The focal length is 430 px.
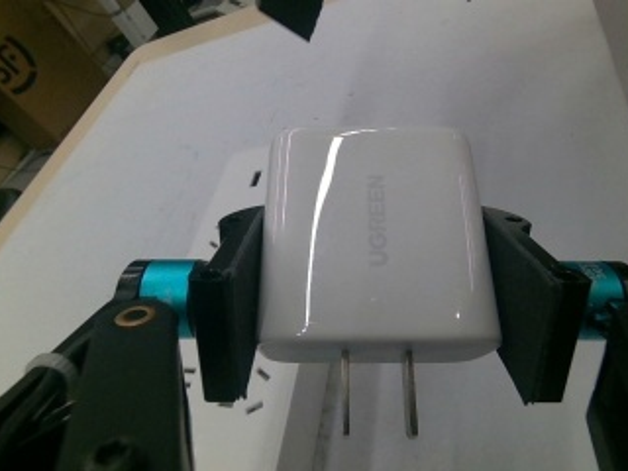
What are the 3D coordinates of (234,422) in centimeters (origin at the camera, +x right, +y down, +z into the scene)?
(-3.1, 7.4, 16.8)

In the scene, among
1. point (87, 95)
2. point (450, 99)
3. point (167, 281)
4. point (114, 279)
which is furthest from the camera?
point (87, 95)

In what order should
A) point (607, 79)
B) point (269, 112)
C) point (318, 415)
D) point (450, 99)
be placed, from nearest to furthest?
1. point (318, 415)
2. point (607, 79)
3. point (450, 99)
4. point (269, 112)

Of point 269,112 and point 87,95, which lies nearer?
point 269,112

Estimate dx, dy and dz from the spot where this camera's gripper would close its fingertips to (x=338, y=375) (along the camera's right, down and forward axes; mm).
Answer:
(-4, 58, 82)

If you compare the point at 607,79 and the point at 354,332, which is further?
the point at 607,79

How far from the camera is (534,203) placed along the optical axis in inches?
8.24

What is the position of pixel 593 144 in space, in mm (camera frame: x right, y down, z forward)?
(147, -48, 217)

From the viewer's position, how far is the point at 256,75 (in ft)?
1.420

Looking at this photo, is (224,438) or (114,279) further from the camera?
(114,279)

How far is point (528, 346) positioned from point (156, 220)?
12.47 inches

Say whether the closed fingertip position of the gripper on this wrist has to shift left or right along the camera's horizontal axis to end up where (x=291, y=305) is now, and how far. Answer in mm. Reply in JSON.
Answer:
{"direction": "left", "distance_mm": 20}

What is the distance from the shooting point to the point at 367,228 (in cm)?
9.4

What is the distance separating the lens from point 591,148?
0.216 metres

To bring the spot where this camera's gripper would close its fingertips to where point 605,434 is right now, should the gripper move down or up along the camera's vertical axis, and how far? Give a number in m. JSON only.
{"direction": "down", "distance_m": 0.027}

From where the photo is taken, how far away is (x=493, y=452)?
151 mm

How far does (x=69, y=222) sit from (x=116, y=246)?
8.5 cm

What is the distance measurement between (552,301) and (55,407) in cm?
8.1

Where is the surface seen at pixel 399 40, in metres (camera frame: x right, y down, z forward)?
(0.074, -0.169, 0.364)

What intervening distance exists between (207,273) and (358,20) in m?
0.411

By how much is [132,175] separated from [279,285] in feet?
1.185

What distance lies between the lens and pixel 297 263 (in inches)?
3.62

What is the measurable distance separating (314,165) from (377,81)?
264 millimetres

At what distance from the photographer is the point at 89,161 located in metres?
0.461

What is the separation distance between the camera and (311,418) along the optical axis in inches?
6.94

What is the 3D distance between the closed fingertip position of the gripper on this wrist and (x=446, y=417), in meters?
0.091

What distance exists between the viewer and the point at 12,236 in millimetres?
420
